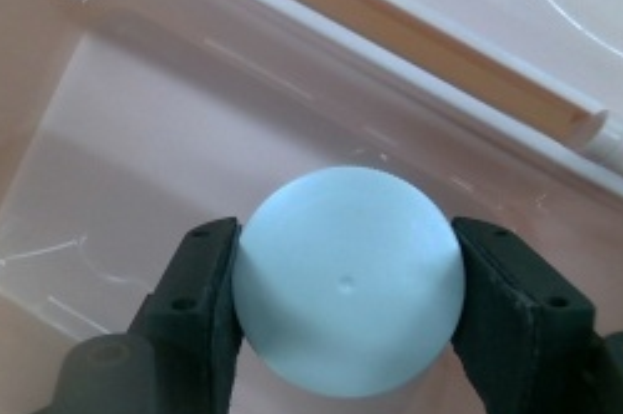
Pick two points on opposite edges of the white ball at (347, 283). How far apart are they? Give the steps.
Physical size ≈ 3.8 cm
Opposite edges: (347, 168), (347, 395)
Size in the image = 395 − 168 = 227 px
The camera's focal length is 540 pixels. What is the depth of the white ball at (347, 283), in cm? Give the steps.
Depth = focal length × physical size / size in the image = 540 × 3.8 / 227 = 9.0 cm
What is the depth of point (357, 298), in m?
0.088
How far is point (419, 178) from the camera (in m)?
0.226
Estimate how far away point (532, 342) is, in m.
0.071
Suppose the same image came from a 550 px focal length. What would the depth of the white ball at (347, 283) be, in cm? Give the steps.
Depth = focal length × physical size / size in the image = 550 × 3.8 / 227 = 9.2 cm
